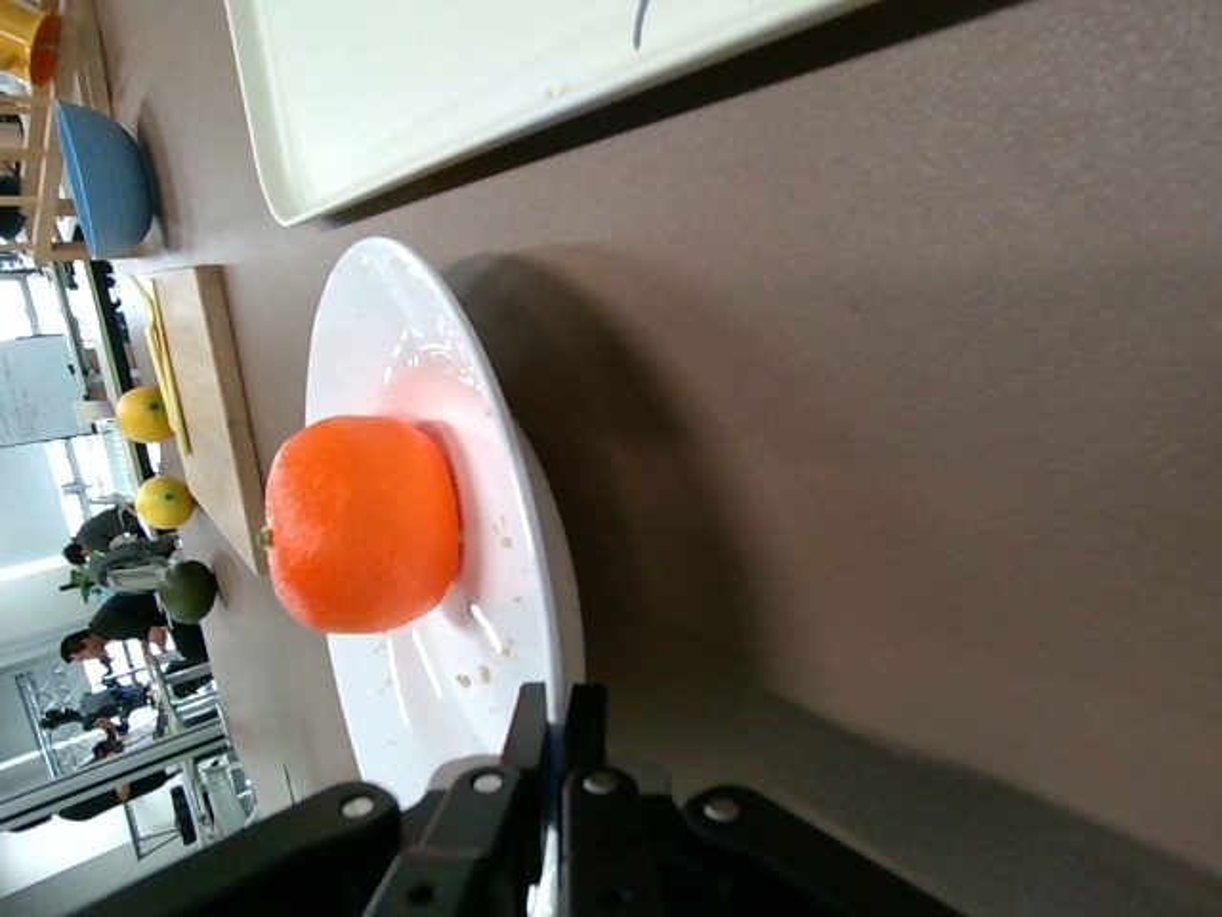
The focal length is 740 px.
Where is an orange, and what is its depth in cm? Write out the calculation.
Pixel: (358, 497)
Edges: (361, 417), (361, 631)
Size in the image = 631 − 417 = 214 px
Physical size ≈ 6.3 cm
Depth = focal length × physical size / size in the image = 740 × 6.3 / 214 = 21.8 cm
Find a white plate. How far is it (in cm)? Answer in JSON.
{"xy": [430, 686], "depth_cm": 27.1}
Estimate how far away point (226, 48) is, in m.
0.382
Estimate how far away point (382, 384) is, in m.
0.244
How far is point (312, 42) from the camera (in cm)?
28.0
